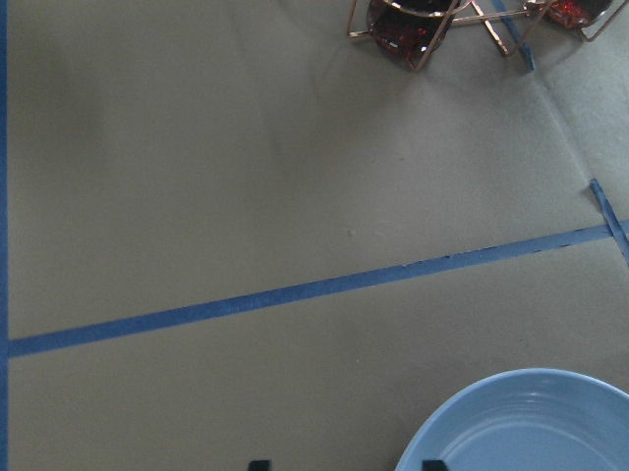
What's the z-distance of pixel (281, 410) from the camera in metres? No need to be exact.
Its depth is about 0.24 m.

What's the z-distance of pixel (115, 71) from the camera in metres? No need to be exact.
Its depth is about 0.31 m.

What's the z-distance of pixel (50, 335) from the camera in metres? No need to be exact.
Its depth is about 0.24 m.

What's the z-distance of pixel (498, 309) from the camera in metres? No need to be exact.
Its depth is about 0.28 m.

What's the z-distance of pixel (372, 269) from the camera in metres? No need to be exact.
Its depth is about 0.28 m.

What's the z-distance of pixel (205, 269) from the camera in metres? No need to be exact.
Its depth is about 0.27 m.

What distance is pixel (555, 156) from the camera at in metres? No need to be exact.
I'd estimate 0.34 m.

